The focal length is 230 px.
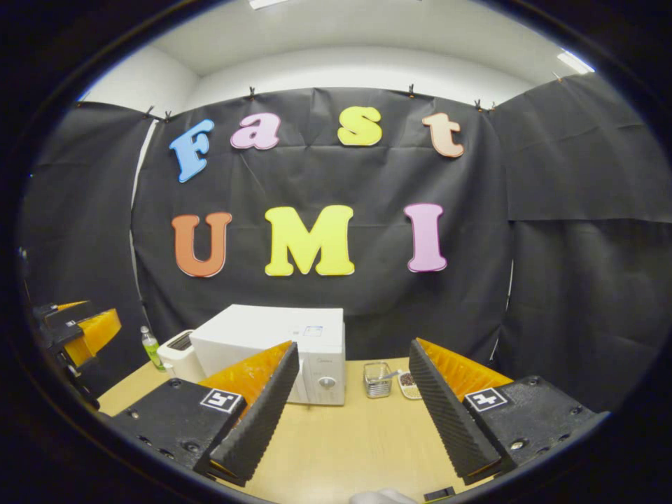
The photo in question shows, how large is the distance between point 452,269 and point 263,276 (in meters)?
0.79

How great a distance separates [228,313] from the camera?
2.212ft

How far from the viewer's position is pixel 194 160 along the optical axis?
78.0 centimetres

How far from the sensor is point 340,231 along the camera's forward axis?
0.88 m

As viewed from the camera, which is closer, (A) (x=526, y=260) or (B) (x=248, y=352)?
(B) (x=248, y=352)

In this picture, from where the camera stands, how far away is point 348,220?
876 mm

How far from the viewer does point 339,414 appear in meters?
0.45

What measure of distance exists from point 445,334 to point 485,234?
54.4cm

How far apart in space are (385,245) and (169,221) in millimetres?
967

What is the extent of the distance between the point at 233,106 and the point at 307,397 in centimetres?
136.8

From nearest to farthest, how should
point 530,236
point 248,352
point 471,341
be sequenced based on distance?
point 248,352 < point 530,236 < point 471,341

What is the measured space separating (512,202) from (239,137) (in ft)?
4.30

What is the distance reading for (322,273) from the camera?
34.80 inches

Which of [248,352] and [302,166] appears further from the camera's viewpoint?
[302,166]

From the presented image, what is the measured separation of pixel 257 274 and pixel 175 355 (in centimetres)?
50.4

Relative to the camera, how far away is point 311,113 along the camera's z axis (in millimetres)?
829

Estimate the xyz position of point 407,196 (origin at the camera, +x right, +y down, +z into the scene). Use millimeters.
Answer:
(292, -261, 855)

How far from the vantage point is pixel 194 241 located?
826 mm

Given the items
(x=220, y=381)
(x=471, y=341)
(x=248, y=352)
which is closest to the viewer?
(x=220, y=381)

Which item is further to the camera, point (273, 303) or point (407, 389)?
point (273, 303)

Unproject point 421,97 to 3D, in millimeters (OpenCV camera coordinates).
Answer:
(423, -912, 821)

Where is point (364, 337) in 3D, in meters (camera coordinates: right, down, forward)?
(0.118, 0.412, 0.875)

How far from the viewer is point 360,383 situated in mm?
598
